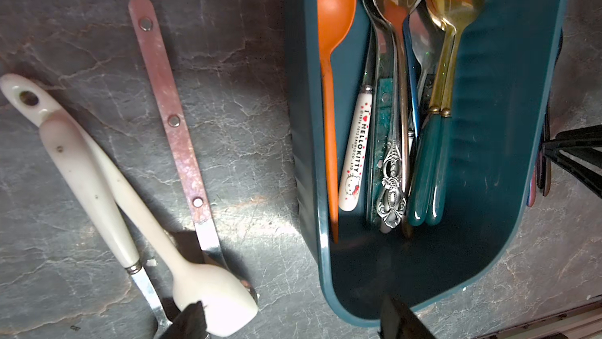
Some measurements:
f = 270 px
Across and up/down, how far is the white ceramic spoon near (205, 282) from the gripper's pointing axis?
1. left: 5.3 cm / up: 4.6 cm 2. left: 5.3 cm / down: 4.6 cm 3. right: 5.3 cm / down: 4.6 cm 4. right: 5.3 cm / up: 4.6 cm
2
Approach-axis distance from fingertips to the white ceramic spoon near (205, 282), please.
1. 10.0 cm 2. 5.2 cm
2
